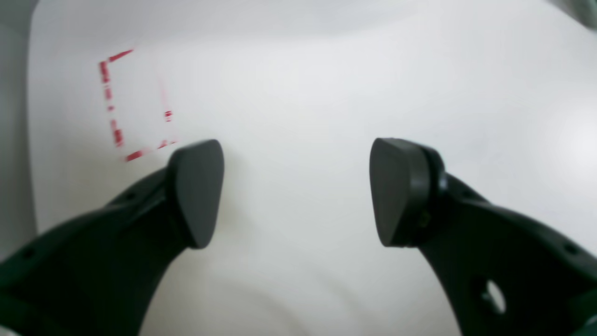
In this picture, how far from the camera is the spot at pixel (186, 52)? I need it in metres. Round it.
roughly 0.34 m
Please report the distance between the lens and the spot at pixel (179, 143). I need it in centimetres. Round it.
roughly 32 cm
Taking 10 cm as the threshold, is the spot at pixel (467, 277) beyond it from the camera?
no
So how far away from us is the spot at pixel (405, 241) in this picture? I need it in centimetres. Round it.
roughly 8 cm
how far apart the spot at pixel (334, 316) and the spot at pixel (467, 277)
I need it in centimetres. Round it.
roughly 21 cm
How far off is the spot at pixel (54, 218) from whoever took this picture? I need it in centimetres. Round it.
roughly 34 cm
